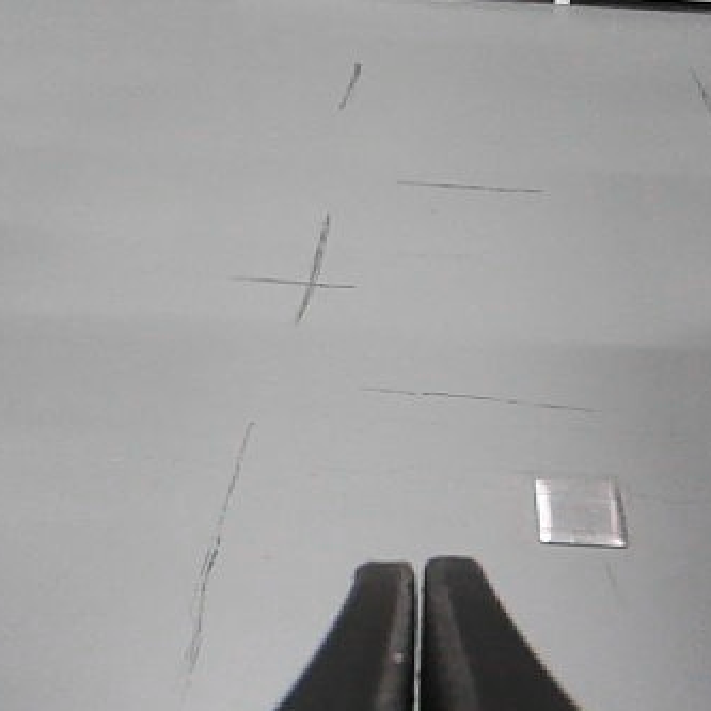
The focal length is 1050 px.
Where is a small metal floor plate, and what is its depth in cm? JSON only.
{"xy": [577, 509], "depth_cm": 144.2}
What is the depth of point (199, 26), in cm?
291.4
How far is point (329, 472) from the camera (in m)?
1.482
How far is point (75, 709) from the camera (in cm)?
116.4
